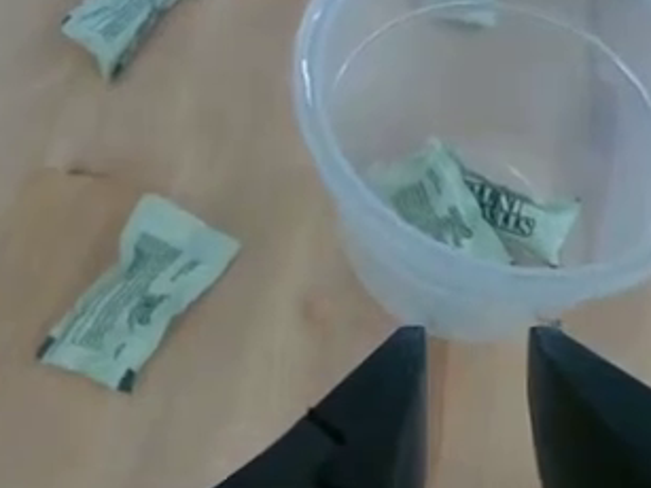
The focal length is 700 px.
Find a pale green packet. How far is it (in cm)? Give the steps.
Location: (179, 251)
Endpoints: (87, 375), (195, 217)
Apparent span = √((195 − 87)² + (375 − 217)²) = 191 px
Physical span ≈ 5.6 cm
Distance = focal length × physical span ÷ apparent span = 700 × 5.6 ÷ 191 = 20.5 cm
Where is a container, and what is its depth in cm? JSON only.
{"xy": [579, 90], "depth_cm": 20.9}
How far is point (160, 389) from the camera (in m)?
0.202
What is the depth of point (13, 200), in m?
0.220
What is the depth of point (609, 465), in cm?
7.3
